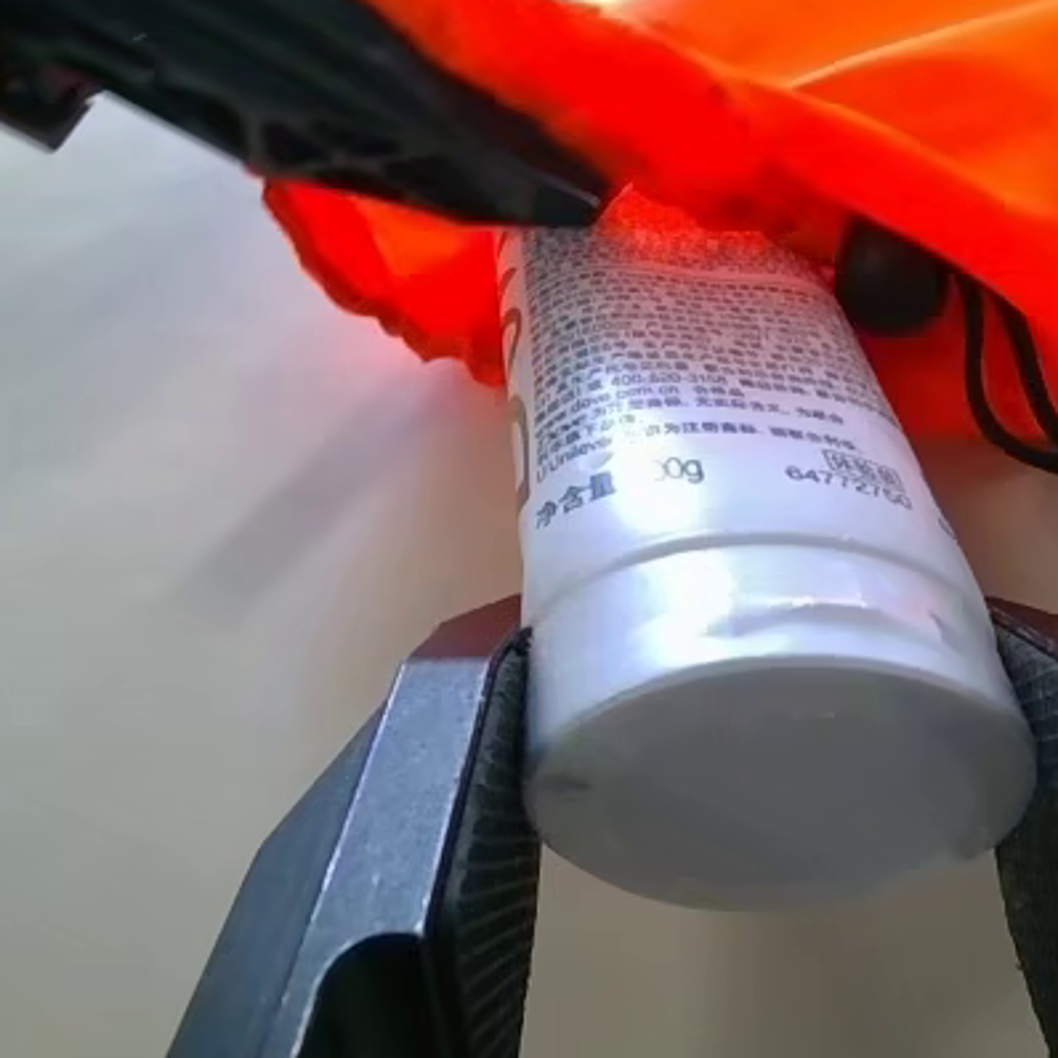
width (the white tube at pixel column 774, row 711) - 37 mm
